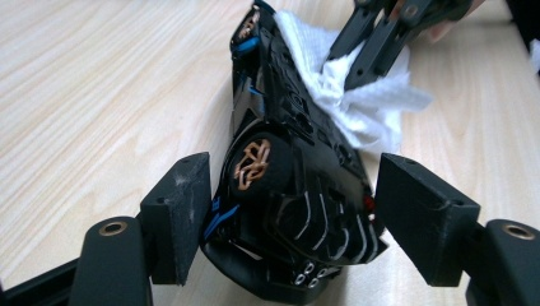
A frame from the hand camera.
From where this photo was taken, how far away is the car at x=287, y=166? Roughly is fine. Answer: around 7 cm
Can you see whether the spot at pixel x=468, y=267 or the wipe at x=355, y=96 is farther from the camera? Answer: the wipe at x=355, y=96
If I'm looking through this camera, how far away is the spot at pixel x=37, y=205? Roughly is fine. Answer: around 14 cm
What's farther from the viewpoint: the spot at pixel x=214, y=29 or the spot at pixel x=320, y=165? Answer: the spot at pixel x=214, y=29
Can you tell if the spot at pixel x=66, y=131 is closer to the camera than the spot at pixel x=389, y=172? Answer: no
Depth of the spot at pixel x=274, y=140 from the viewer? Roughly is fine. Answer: around 8 cm
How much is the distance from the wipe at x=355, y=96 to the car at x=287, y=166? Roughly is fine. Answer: around 8 cm
